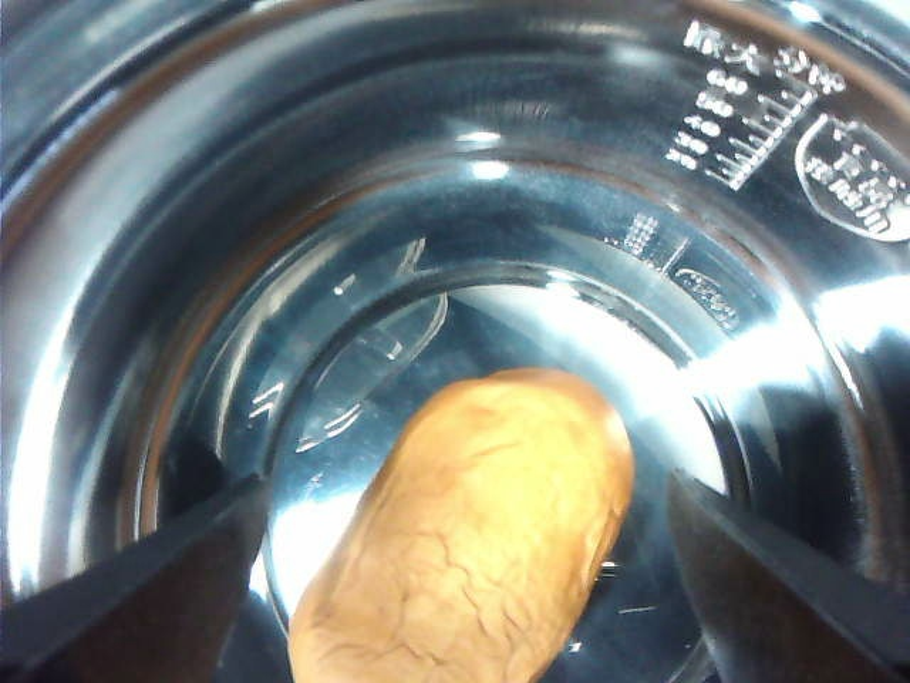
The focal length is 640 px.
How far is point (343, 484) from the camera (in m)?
0.188
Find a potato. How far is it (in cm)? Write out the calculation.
Location: (459, 575)
Edge pixels: (369, 489), (578, 615)
Span in pixels = √((578 − 369)² + (615 − 489)²) = 244 px
Physical span ≈ 4.5 cm
Distance = focal length × physical span ÷ span in pixels = 640 × 4.5 ÷ 244 = 11.8 cm
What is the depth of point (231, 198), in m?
0.143
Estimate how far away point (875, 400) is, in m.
0.140
